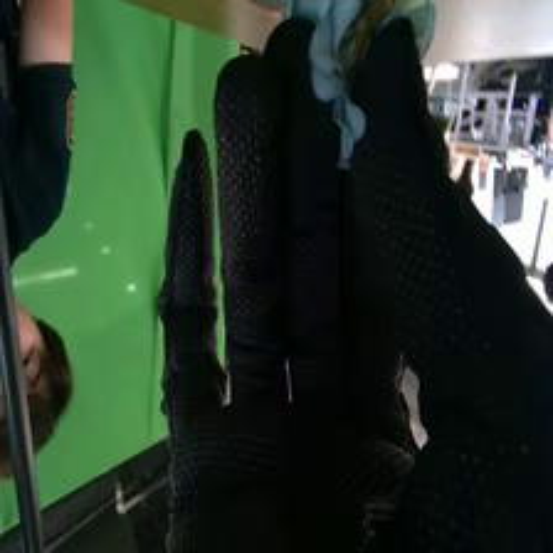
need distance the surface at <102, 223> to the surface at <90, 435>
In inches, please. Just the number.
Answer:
22.3
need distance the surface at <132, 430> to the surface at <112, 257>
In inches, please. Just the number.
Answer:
20.8
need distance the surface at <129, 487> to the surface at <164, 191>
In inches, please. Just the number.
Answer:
79.7
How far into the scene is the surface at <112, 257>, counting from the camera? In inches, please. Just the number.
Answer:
46.2
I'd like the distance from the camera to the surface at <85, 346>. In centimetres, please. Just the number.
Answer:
117.3
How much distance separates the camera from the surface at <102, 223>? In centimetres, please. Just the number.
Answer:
112.2
